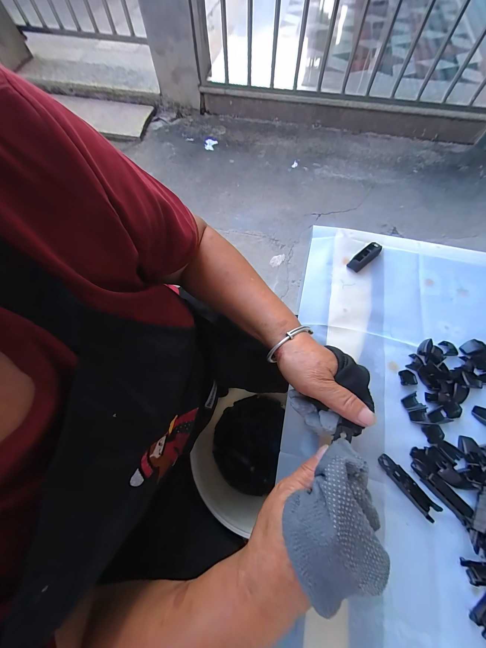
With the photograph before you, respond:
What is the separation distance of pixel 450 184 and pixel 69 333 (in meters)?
1.633

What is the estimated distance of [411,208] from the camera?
3.652ft

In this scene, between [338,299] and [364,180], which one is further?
[364,180]

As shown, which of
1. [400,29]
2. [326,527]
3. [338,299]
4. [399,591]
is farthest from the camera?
[400,29]

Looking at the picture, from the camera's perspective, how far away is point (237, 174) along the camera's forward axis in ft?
3.929

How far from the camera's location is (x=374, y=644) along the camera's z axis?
21.3 centimetres

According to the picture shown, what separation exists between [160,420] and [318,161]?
1424 millimetres

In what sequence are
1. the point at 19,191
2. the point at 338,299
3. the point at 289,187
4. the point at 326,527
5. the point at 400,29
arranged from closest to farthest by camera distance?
the point at 19,191 → the point at 326,527 → the point at 338,299 → the point at 289,187 → the point at 400,29

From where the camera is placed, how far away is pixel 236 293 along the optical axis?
0.291 metres

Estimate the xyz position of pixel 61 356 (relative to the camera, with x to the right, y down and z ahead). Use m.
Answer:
(-0.116, 0.020, 0.155)

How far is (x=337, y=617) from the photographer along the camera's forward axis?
223 mm

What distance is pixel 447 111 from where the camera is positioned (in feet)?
3.659

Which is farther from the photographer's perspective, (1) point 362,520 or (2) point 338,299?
(2) point 338,299

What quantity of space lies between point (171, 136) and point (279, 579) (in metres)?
1.709

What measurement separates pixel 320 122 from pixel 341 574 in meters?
1.679

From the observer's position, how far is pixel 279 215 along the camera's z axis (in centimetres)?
111.2

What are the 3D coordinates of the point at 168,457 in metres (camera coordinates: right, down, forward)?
(-0.079, 0.141, 0.257)

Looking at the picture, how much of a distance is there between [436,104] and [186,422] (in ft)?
5.541

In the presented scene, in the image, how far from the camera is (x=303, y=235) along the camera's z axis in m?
1.063

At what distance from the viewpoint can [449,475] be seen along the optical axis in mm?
264

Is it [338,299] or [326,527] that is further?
[338,299]

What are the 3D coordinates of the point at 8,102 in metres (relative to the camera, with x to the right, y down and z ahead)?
(-0.121, -0.114, 0.126)

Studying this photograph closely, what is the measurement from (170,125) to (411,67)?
128.1 centimetres
